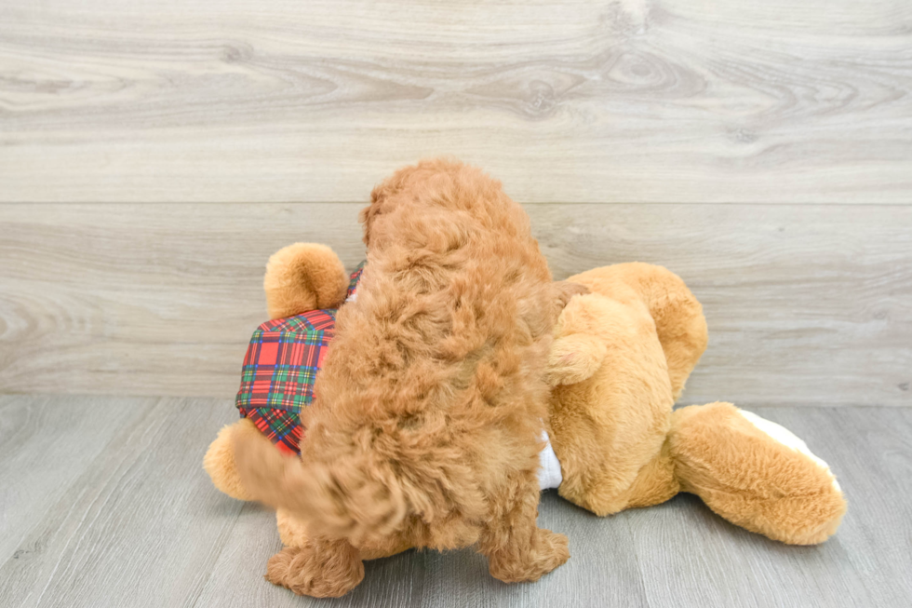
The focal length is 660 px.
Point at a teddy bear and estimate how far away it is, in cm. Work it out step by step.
Location: (585, 406)
Opposite edges: (250, 345), (827, 466)
Apparent span = sqrt((827 - 250)**2 + (466 - 345)**2) = 590 px
Physical span ~ 43.0 cm
Distance = focal length * physical span / apparent span = 660 * 43.0 / 590 = 48.1 cm
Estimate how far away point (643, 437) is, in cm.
48.3
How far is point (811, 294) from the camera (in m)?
0.591
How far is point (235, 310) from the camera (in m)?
0.615
